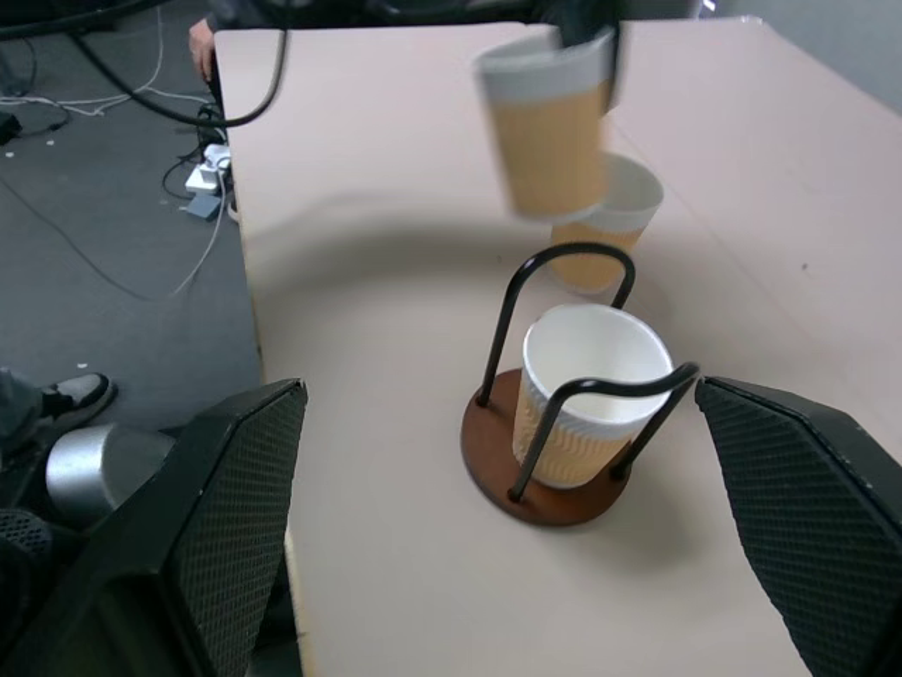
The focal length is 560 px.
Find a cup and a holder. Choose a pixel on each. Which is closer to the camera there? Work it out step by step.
Cup: at (546, 90), depth ≈ 25.0 cm
Holder: at (486, 433), depth ≈ 33.3 cm
Compare the depths: 25.0 < 33.3
Closer: cup
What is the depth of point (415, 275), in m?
0.424
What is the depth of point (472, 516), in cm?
31.0
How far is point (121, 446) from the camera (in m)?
0.437
